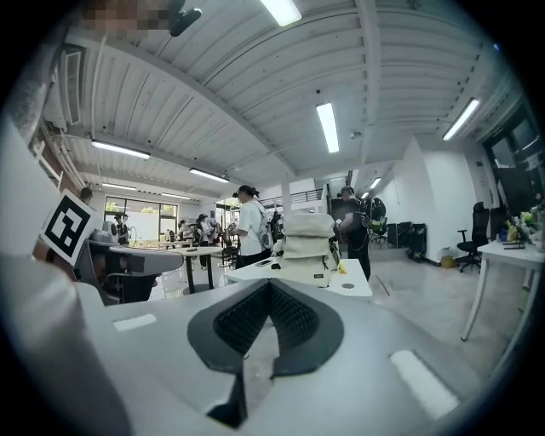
What's the spatial distance between the spot at pixel 180,157 and the bag at 307,238? A rough figure will do. Reply in plain English. I get 346 centimetres.
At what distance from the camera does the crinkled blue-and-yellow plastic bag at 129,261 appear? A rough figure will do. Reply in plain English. I can't find the crinkled blue-and-yellow plastic bag in this picture.
